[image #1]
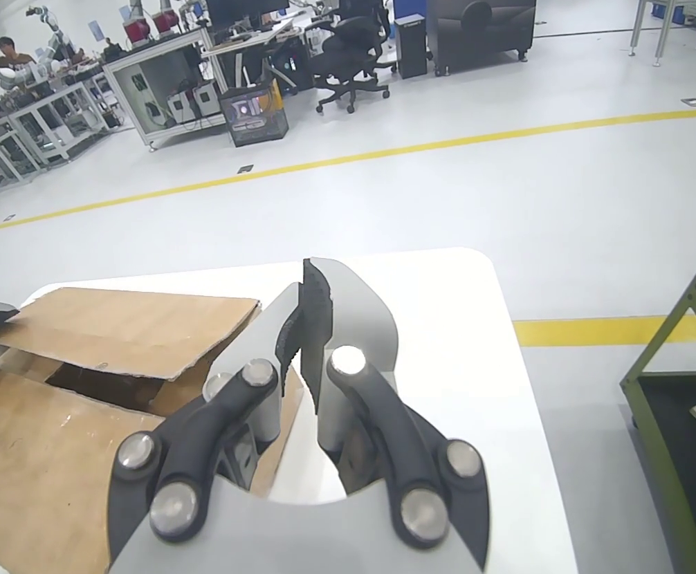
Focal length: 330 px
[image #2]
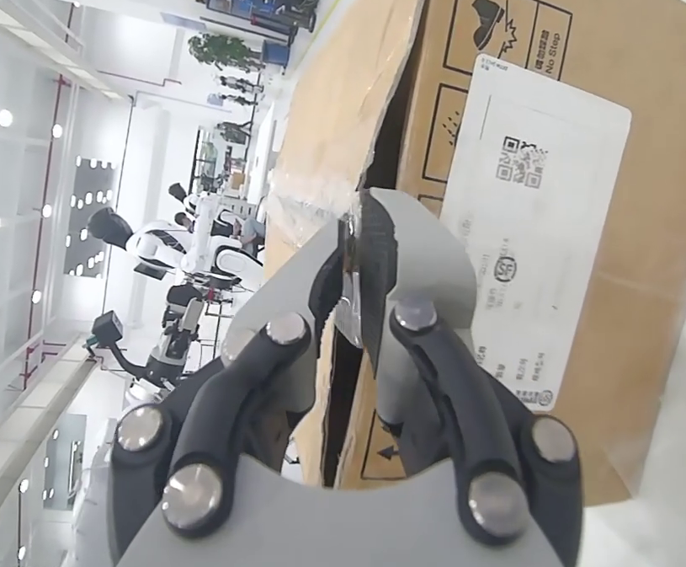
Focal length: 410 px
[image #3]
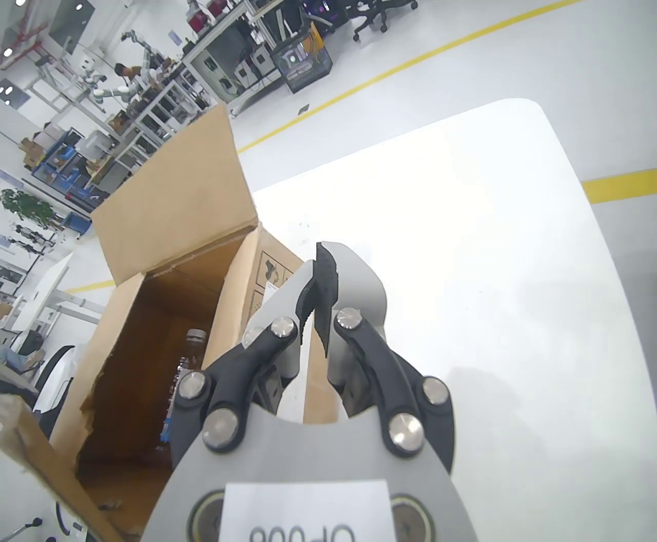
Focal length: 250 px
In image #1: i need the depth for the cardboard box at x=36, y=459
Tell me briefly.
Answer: Depth: 0.21 meters.
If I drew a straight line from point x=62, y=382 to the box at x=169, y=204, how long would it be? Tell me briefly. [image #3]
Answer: I get 2.12 meters.
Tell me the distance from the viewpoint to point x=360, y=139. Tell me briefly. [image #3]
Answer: It's 1.61 meters away.
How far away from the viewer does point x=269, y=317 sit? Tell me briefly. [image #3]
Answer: I'd say 0.09 meters.
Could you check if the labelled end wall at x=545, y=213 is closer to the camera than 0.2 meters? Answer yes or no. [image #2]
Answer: yes
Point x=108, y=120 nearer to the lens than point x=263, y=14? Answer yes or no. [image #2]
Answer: no
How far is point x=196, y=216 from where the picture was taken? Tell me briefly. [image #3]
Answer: Point x=196, y=216 sits about 0.28 meters away.
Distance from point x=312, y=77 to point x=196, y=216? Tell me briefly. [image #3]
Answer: About 2.90 meters apart.
